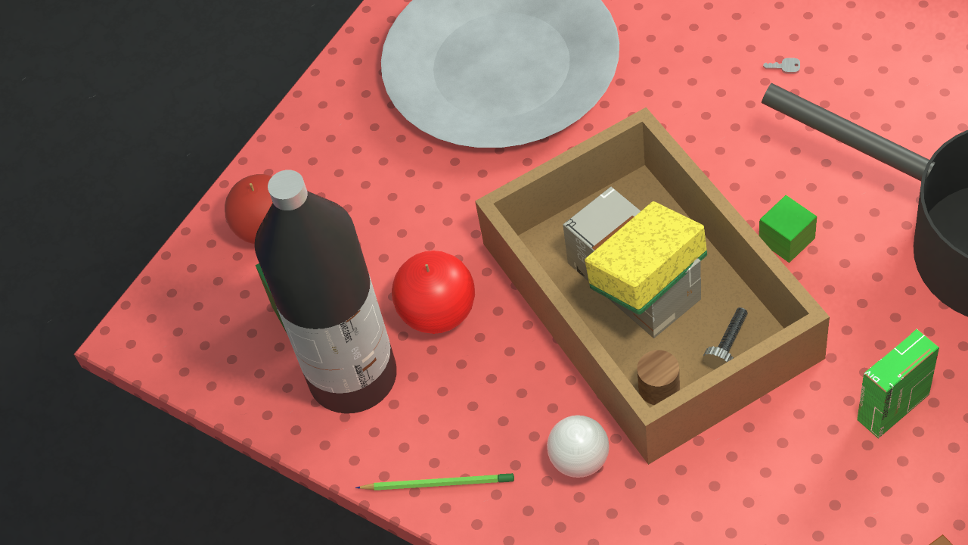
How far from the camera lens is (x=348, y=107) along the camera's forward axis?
1846 mm

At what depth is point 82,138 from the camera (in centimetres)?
286.2

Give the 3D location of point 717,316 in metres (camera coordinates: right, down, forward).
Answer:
(0.225, 0.043, 1.645)

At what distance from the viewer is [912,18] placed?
1.826 metres

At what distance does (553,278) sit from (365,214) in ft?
0.706

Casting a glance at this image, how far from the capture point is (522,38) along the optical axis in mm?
1867

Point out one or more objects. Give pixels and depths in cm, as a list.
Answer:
- pencil [439, 482]: 157.5 cm
- bolt [727, 341]: 160.5 cm

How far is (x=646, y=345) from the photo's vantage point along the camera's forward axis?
1.636 m

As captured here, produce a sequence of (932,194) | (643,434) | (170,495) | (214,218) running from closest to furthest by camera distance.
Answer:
(643,434), (932,194), (214,218), (170,495)

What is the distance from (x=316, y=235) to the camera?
4.682 ft

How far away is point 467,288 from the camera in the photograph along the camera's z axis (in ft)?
5.362

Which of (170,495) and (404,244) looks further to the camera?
(170,495)

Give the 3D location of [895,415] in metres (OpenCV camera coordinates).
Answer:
(0.374, 0.130, 1.548)

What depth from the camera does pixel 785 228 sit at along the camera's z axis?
5.408 ft

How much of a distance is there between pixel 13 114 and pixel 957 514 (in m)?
1.920

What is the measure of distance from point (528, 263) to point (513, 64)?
0.317 m

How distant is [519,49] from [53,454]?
1.082 metres
